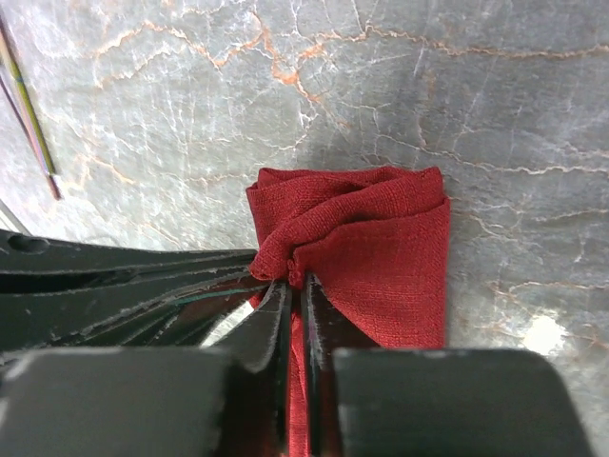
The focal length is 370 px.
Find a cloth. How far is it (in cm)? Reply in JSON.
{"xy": [368, 228], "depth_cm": 13.6}
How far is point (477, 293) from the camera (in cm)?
14.6
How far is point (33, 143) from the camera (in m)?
0.366
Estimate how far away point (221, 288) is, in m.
0.133
